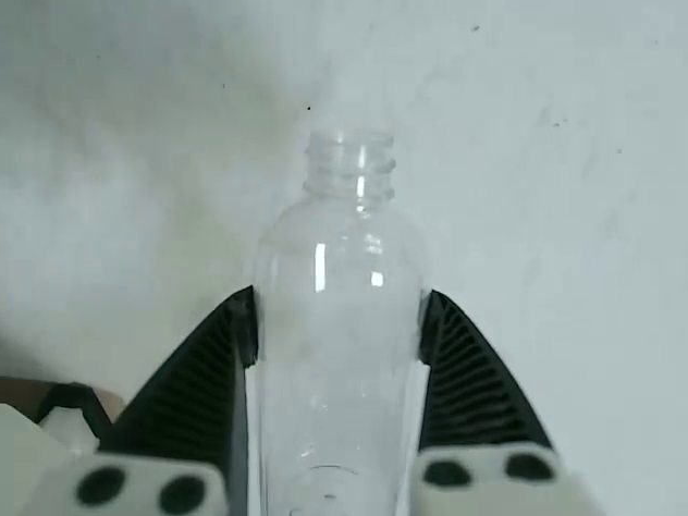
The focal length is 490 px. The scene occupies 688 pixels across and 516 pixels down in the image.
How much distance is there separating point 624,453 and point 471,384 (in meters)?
0.205

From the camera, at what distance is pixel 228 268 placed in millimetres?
185

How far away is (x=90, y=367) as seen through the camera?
19.1cm

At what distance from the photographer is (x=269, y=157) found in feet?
0.567

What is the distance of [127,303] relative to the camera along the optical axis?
0.183m

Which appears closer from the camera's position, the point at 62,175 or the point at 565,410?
the point at 62,175

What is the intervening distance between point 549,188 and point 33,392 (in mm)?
215

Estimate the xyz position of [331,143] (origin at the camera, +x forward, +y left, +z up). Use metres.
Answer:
(0.172, 0.004, 0.040)

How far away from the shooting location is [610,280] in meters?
0.214

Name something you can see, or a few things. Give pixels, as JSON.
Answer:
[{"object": "uncapped clear bottle", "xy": [340, 292]}]

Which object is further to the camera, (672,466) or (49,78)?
(672,466)

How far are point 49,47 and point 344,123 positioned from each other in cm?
9.5

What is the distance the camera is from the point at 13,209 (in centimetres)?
16.5

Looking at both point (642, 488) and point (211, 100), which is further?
point (642, 488)

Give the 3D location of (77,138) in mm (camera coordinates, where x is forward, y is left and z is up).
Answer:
(161, 87, 39)

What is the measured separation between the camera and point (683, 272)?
0.220 m

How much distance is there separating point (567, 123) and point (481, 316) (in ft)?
0.271

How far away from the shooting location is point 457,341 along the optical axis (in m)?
0.115
